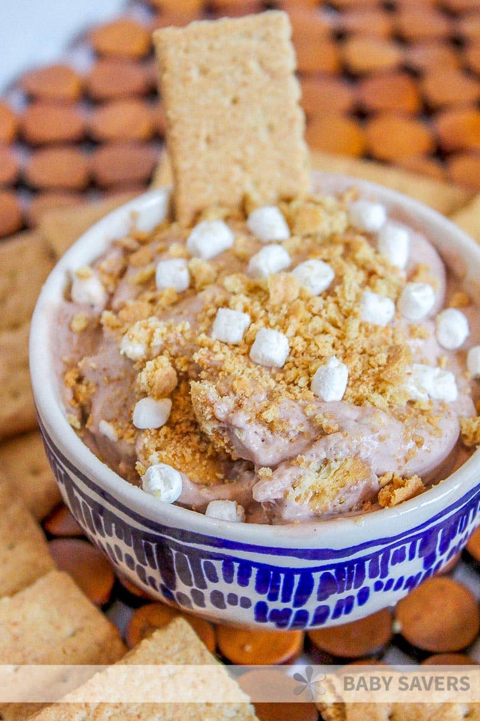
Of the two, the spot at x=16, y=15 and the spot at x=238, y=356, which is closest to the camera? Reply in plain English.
The spot at x=238, y=356 is closer.
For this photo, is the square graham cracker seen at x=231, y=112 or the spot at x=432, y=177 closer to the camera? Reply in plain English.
The square graham cracker seen at x=231, y=112 is closer.
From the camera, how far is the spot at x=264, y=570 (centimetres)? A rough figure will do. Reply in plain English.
Roughly 23 cm from the viewpoint.
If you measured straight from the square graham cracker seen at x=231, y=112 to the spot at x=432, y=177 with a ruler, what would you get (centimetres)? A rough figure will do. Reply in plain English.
10 cm
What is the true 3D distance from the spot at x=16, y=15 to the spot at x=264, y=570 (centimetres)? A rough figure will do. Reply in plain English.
I'd say 26 cm.
